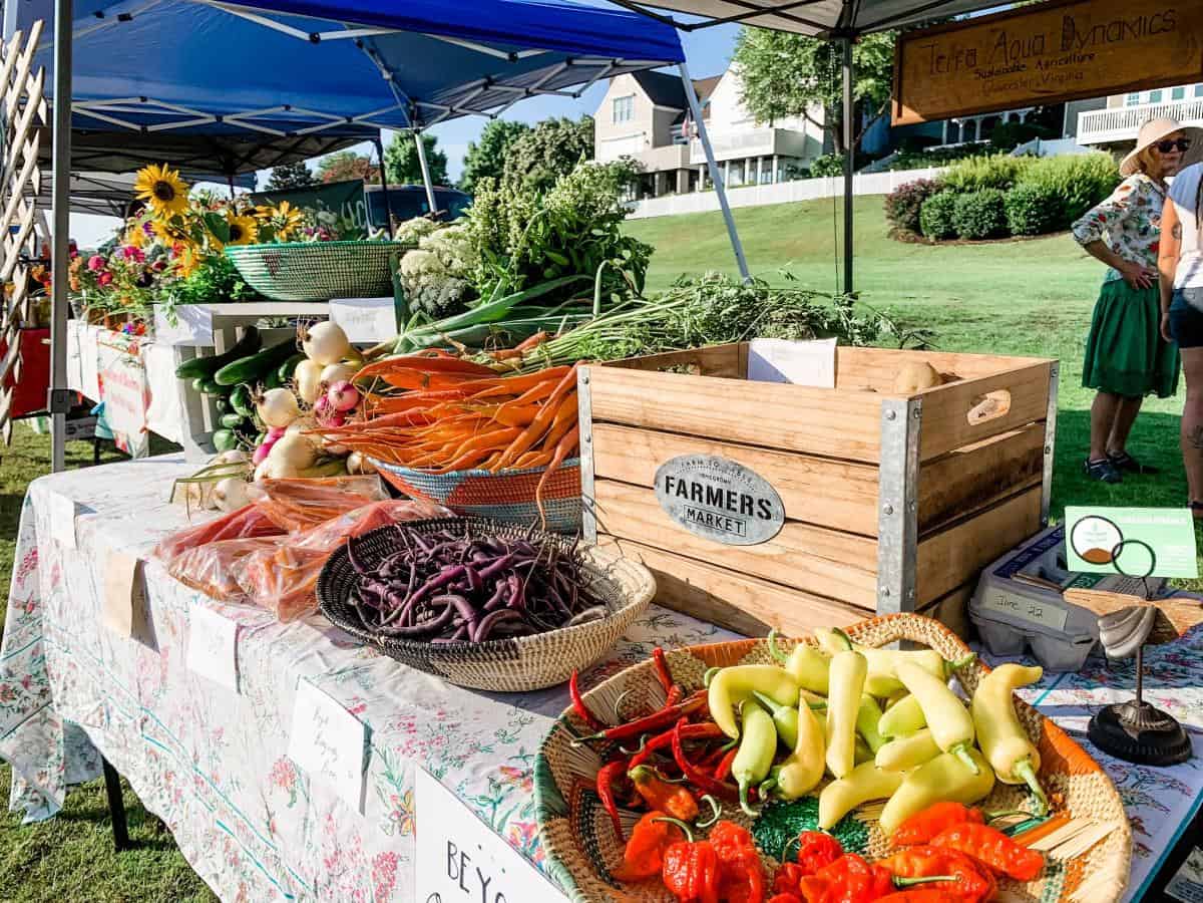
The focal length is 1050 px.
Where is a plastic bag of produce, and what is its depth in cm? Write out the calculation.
Position in the image: (312, 550)
Edge pixels: (247, 594), (427, 502)
Span in the image = √((427 − 247)² + (594 − 502)²) = 202 px
Actual span ≈ 23.3 cm
Depth = focal length × actual span / span in the image = 1050 × 23.3 / 202 = 121.1 cm
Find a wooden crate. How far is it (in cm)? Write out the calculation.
Position in the image: (828, 481)
Edge pixels: (582, 481), (1048, 481)
Span in the image = 1048 − 582 = 466 px
Actual span ≈ 45.8 cm
Depth = focal length × actual span / span in the image = 1050 × 45.8 / 466 = 103.2 cm
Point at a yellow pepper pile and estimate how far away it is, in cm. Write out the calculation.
Position in the image: (870, 729)
Edge pixels: (711, 712), (1034, 746)
Span in the image = √((1034 − 711)² + (746 − 712)²) = 325 px
Actual span ≈ 25.3 cm
Depth = focal length × actual span / span in the image = 1050 × 25.3 / 325 = 81.7 cm
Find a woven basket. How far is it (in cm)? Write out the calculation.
Position in the image: (495, 652)
Edge pixels: (318, 602), (628, 626)
Span in the image = √((628 − 318)² + (626 − 602)²) = 311 px
Actual span ≈ 28.8 cm
Depth = focal length × actual span / span in the image = 1050 × 28.8 / 311 = 97.2 cm
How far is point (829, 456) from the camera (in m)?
0.97
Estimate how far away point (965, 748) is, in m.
0.78
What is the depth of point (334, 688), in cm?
101.9
